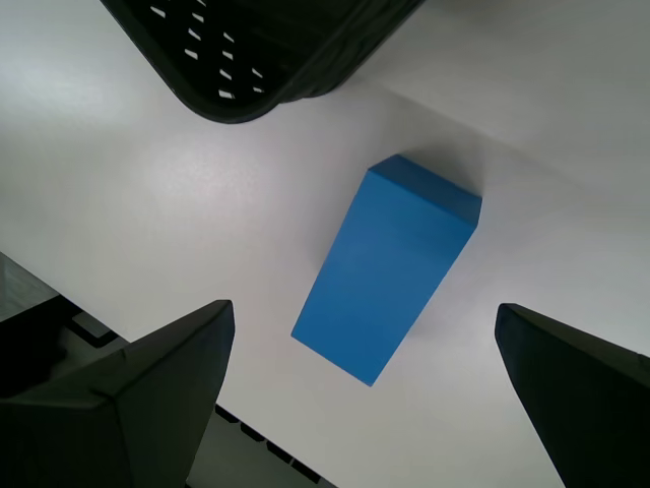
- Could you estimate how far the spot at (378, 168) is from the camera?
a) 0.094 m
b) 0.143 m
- b
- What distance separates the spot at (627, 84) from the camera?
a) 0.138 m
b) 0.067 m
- a
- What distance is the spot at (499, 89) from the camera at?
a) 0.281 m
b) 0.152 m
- b
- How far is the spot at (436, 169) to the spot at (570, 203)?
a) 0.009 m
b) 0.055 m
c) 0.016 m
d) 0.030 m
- b
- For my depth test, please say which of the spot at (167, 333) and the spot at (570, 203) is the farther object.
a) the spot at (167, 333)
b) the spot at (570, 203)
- b
